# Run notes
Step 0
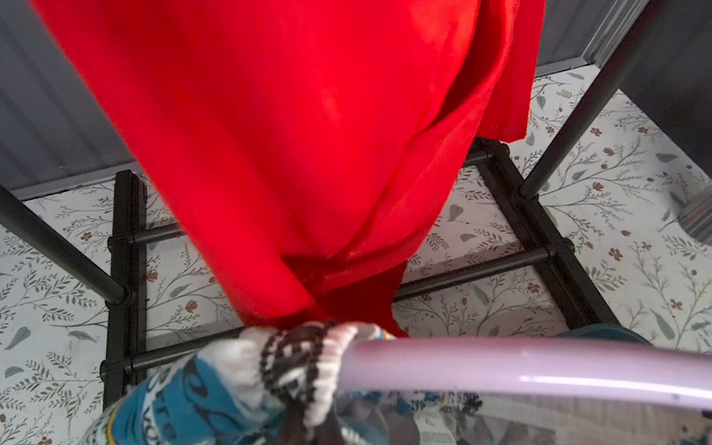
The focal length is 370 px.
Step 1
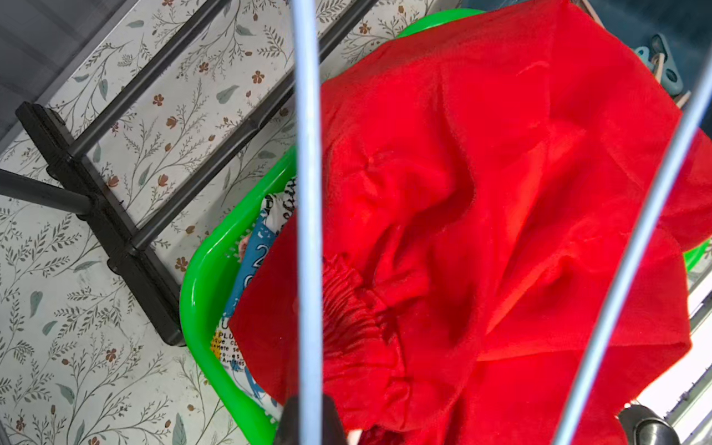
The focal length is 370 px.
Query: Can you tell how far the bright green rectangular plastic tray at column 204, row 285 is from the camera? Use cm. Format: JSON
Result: {"estimate_cm": 32.1}
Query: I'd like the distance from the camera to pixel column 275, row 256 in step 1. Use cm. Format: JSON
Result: {"estimate_cm": 28.7}
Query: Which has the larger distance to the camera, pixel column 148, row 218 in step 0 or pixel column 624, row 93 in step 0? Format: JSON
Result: {"estimate": "pixel column 624, row 93 in step 0"}
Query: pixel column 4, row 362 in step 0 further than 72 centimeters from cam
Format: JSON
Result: {"estimate": false}
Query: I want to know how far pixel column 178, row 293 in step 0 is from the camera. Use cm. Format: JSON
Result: {"estimate_cm": 47.2}
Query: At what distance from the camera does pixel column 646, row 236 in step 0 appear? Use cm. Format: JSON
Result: {"estimate_cm": 56.9}
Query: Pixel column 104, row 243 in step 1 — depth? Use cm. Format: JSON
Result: {"estimate_cm": 39.3}
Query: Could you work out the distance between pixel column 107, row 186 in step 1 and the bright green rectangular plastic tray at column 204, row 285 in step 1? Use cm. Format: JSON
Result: {"estimate_cm": 24.7}
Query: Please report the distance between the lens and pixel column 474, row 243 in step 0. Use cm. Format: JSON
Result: {"estimate_cm": 54.3}
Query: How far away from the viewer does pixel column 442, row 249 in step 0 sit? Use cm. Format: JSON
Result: {"estimate_cm": 53.4}
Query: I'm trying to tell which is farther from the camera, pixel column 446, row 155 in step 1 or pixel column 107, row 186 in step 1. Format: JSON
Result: {"estimate": "pixel column 107, row 186 in step 1"}
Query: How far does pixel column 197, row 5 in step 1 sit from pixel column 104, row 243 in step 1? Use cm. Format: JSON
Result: {"estimate_cm": 32.5}
